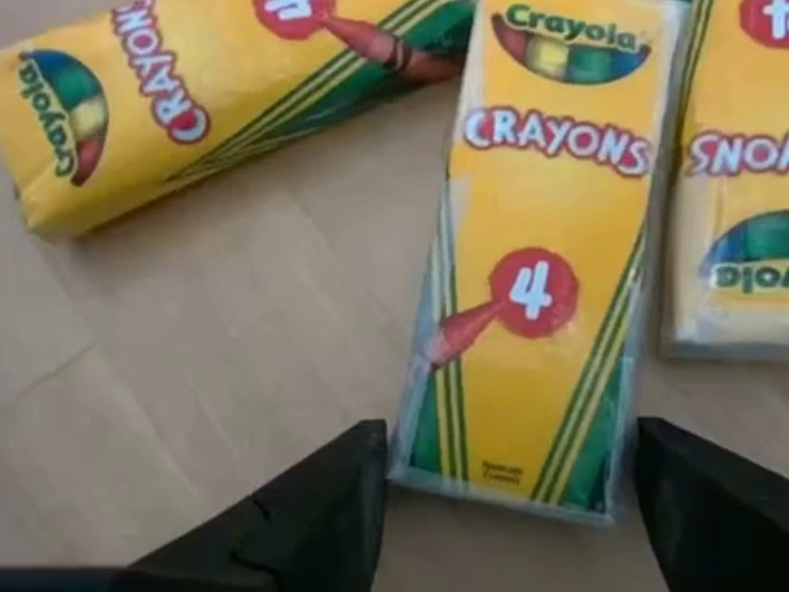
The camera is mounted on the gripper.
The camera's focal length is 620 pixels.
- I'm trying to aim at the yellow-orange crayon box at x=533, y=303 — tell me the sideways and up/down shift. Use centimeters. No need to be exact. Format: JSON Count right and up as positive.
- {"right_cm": 0, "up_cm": 3}
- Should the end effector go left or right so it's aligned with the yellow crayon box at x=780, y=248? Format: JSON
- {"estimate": "right"}
